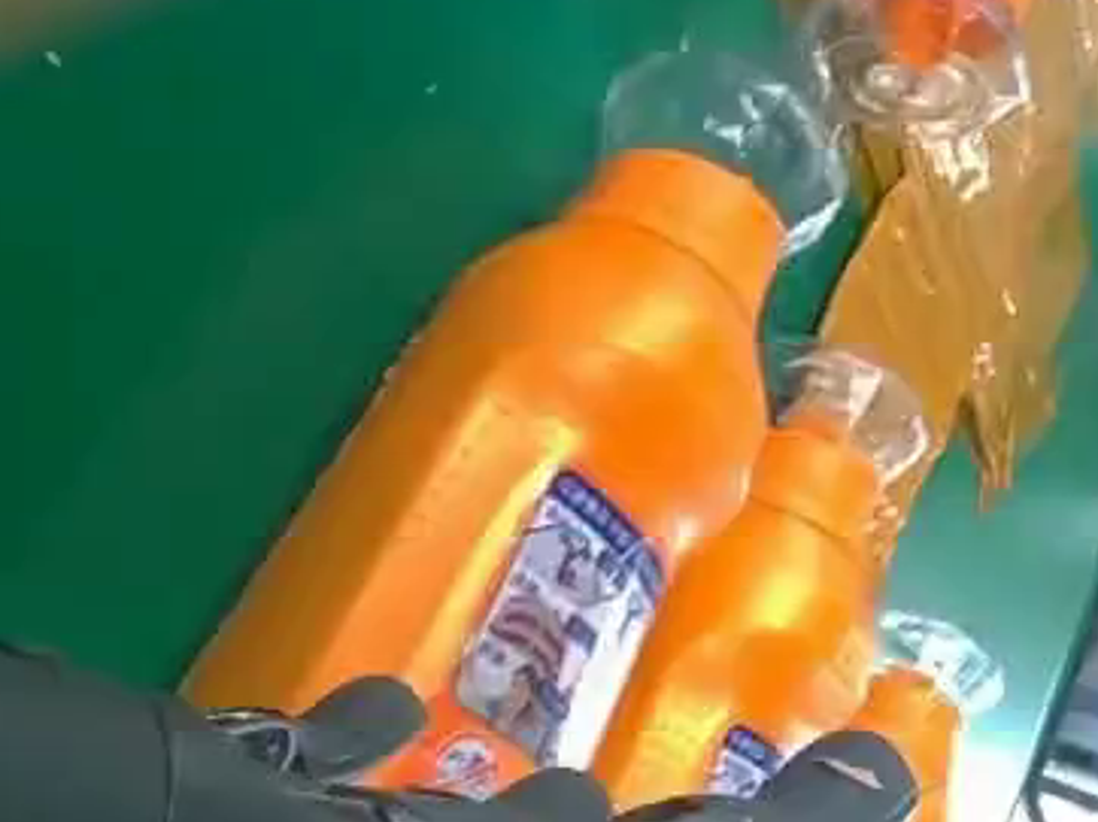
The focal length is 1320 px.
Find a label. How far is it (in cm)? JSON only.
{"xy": [550, 653], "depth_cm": 24.7}
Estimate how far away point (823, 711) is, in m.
0.354
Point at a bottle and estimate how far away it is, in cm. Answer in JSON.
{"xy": [738, 696], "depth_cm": 33.8}
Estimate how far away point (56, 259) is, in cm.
22.8
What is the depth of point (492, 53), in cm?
30.7
